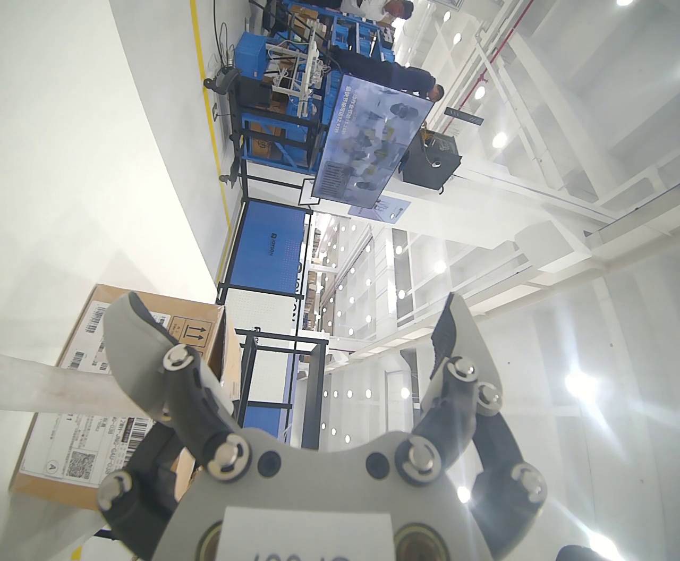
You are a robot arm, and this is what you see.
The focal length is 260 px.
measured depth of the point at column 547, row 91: 4.47 meters
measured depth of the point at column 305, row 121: 2.47 meters
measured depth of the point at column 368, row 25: 4.36 meters
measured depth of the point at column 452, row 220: 4.27 meters
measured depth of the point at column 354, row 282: 7.28 meters
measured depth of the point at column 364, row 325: 7.10 meters
